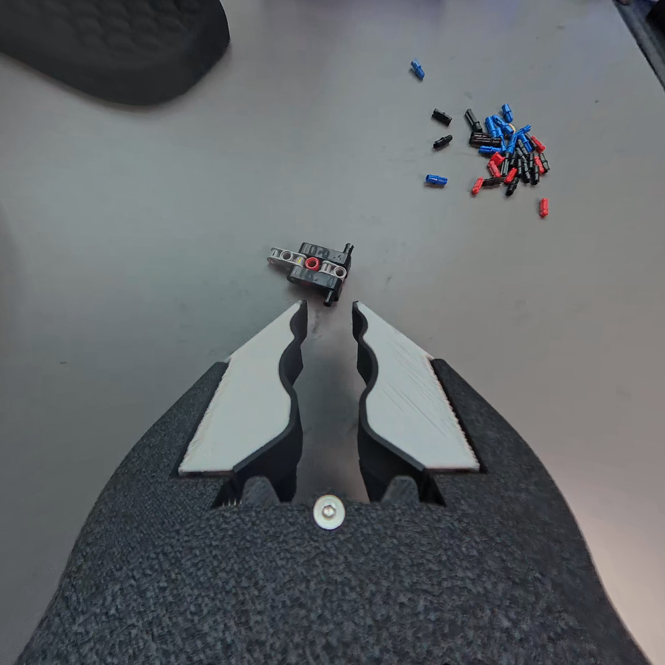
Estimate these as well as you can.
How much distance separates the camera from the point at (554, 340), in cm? The z-distance from the camera to the point at (554, 340) is 18.4 cm.
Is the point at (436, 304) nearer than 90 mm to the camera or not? no
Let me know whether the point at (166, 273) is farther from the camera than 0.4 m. no
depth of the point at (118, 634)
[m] The estimated depth of the point at (118, 634) from the camera is 0.039 m.
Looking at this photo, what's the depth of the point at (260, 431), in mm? Along the camera's viewing axis, the point at (260, 431) is 71 mm out.
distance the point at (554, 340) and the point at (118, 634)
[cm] A string stretched from the point at (554, 340) to the point at (118, 634) would measure 23.1 cm.
